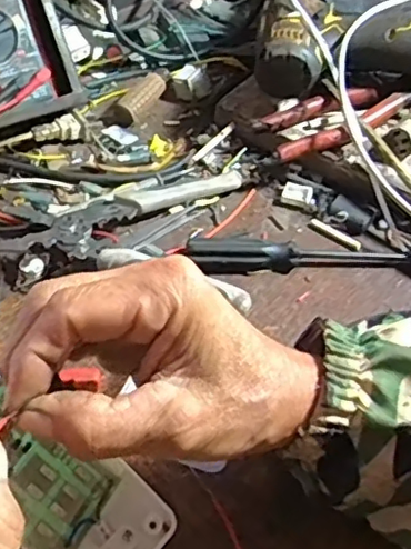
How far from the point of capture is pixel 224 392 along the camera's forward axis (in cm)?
26.8

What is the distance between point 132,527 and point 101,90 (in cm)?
39.9

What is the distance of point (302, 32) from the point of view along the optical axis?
49.7cm

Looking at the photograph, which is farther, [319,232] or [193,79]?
[193,79]

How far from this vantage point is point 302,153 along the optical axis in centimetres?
49.4

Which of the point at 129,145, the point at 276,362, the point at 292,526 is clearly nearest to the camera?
the point at 276,362

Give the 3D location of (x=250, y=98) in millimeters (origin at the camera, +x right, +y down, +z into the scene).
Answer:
(38, -149, 548)

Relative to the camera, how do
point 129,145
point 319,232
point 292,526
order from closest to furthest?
point 292,526, point 319,232, point 129,145

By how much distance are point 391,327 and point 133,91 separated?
1.140ft

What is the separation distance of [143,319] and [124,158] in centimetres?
29.2

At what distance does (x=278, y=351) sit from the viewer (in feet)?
0.968

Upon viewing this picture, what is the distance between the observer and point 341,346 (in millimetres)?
309

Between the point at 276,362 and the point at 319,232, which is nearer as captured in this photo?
the point at 276,362

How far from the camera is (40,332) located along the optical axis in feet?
0.829

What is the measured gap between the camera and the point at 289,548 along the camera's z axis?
0.347m

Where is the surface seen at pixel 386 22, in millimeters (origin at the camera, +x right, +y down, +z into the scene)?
(142, -198, 508)

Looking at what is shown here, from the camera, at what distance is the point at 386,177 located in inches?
18.91

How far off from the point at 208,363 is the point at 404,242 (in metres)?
0.269

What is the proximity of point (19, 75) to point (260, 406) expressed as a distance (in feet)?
1.218

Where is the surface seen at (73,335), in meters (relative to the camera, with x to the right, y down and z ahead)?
(-0.050, 0.023, 0.255)

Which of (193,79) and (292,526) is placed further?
(193,79)

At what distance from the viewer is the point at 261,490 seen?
36.3 centimetres

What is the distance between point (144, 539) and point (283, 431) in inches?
3.90
